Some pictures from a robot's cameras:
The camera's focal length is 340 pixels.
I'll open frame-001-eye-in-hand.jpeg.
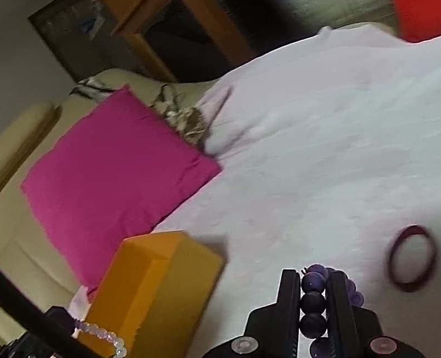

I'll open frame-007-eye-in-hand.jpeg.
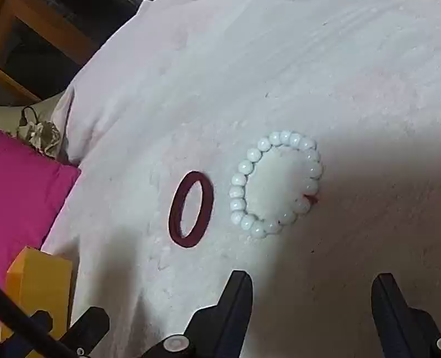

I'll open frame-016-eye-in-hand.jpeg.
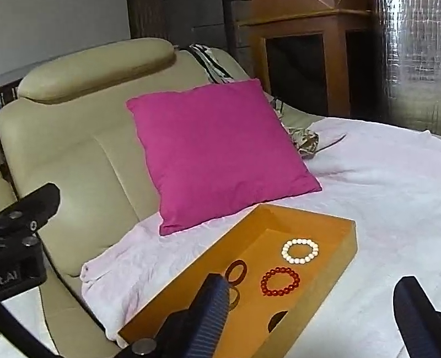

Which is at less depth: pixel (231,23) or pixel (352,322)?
pixel (352,322)
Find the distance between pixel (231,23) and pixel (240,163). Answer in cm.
450.4
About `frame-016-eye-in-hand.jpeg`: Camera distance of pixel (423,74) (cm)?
103.5
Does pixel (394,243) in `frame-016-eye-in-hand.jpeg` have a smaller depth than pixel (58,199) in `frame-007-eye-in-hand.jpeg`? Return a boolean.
true
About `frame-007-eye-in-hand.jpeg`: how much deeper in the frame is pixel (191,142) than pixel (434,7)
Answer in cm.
12.3
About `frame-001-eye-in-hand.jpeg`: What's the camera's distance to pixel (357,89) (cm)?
51.2
